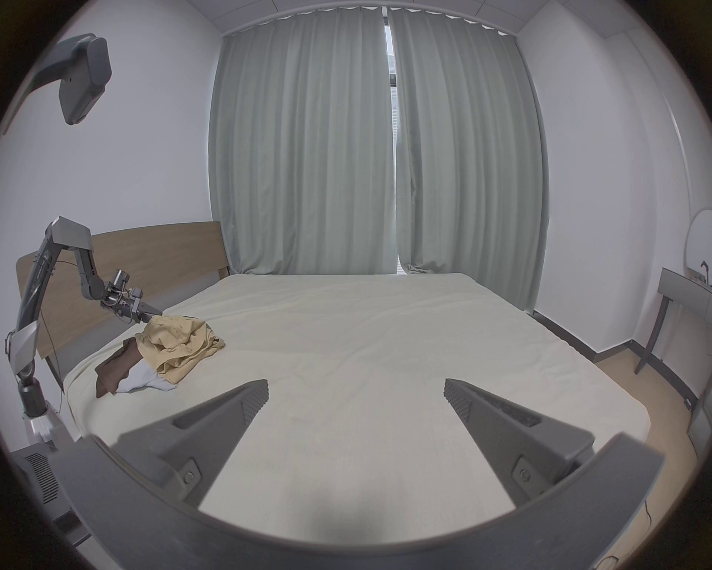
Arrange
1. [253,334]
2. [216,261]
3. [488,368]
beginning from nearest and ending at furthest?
[488,368]
[253,334]
[216,261]

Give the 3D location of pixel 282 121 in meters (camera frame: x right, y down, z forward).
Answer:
(-0.543, -1.216, 1.103)

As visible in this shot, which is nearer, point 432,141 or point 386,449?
point 386,449

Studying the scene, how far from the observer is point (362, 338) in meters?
0.632

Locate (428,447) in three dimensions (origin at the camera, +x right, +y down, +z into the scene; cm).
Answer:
(13.1, 29.1, 27.0)

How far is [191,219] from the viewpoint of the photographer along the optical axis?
1138 mm

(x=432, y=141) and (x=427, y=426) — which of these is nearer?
(x=427, y=426)

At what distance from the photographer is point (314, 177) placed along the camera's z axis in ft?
4.188

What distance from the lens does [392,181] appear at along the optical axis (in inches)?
49.57

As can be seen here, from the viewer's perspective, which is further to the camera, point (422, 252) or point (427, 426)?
point (422, 252)

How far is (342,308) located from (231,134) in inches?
65.21

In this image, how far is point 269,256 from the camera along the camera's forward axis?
1488 millimetres

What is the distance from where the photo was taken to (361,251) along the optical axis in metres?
1.449

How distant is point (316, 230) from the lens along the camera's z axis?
4.667ft

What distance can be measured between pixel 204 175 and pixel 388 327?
5.963ft

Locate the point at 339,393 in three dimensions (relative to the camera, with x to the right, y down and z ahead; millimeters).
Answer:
(-37, 251, 411)

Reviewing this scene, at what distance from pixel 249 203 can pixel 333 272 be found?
0.897 m

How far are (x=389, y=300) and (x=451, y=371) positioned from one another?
0.536 m

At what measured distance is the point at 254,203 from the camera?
1.352m

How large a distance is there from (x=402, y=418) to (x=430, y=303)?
63.7 cm

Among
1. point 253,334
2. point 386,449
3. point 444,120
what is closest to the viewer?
point 386,449

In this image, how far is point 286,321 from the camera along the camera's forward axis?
2.485 ft

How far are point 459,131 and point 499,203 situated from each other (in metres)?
0.623
